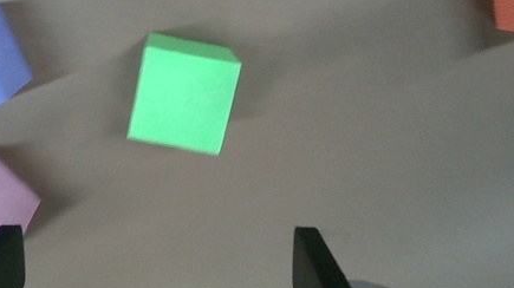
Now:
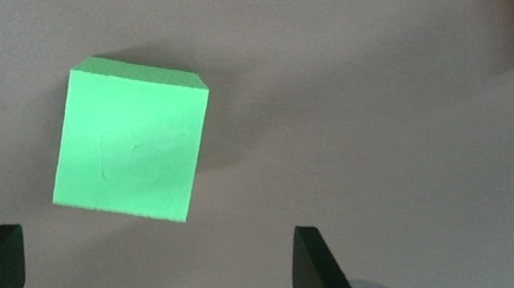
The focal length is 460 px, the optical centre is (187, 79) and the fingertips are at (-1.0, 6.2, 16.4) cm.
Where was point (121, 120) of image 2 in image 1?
[179, 83]
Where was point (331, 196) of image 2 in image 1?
[325, 145]
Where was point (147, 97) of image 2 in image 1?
[198, 67]
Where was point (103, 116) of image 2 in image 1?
[167, 79]
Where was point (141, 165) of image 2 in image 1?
[190, 114]
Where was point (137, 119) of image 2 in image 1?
[190, 83]
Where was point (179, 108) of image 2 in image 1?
[219, 76]
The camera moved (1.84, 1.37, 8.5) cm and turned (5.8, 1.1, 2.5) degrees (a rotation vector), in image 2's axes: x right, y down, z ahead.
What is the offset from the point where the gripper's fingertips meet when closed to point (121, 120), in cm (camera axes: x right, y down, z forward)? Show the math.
Same point in image 1: (179, 83)
Lens distortion: small
Corrected for the turn = (179, 83) rotated by (-5.8, -1.1, -2.5) degrees = (171, 130)
Disparity in x = 171 - 121 = 50 px
Pixels from centre = 171 - 187 = -16 px
Depth = (focal length * move right - pixels from centre * move ahead) / disparity = (460 * 1.84 - (-16) * 8.5) / 50 = (846.4 - (-136)) / 50 = 982.4 / 50 = 19.6 cm
Right of the camera = (x - centre x) * depth / focal length = (121 - 187) * 19.6 / 460 = -2.8 cm
Down from the camera = (y - centre y) * depth / focal length = (120 - 79) * 19.6 / 460 = 1.7 cm
From the fingertips = (right, down, depth) - fingertips = (-2.8, 1.7, 19.6) - (-1.0, 6.2, 16.4) = (-1.8, -4.5, 3.2) cm
Between the fingers? no
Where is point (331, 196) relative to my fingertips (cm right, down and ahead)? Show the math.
Same point in image 1: (325, 145)
Lens distortion: small, but the parallax is too slight for a reliable depth
Depth by eye ≈ 27.1 cm
Right of the camera ≈ 8.6 cm
Down from the camera ≈ 7.0 cm
From the fingertips = (right, down, depth) - fingertips = (8.6, 7.0, 27.1) - (-1.0, 6.2, 16.4) = (9.6, 0.8, 10.7) cm
Between the fingers? no
